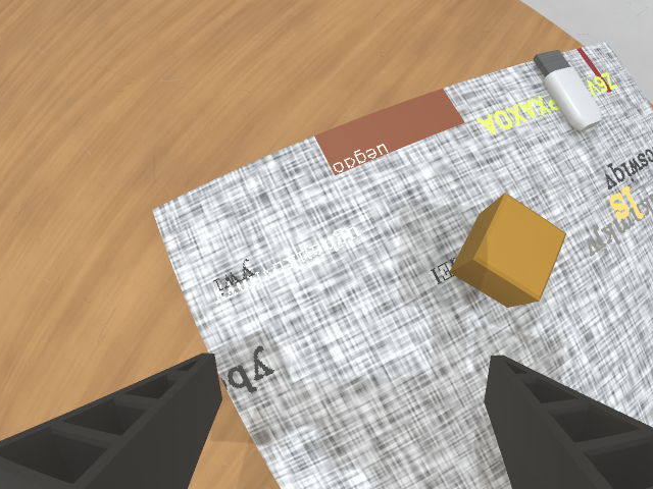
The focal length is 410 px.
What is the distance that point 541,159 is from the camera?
18.9cm

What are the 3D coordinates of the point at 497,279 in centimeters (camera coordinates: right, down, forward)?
(6.6, 1.4, 14.8)

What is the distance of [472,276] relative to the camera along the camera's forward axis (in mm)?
160

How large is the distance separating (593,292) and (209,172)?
197 mm

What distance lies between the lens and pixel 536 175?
0.187 metres

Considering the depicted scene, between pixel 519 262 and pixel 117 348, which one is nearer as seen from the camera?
pixel 519 262

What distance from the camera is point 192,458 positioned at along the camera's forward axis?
0.099 meters

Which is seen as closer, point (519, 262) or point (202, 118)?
point (519, 262)

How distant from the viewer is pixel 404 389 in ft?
0.534

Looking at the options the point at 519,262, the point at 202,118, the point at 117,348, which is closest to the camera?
the point at 519,262

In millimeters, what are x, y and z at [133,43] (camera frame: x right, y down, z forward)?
(-116, -117, 204)

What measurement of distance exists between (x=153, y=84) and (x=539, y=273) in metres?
0.208

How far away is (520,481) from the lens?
0.081 meters

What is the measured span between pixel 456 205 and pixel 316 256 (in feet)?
0.224

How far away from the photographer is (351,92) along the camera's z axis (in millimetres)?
197

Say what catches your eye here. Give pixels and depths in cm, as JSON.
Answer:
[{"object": "block", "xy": [509, 253], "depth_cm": 14.4}, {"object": "plug", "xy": [568, 91], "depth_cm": 18.6}]

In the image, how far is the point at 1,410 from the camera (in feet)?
0.510

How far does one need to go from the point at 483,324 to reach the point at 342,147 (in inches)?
4.07
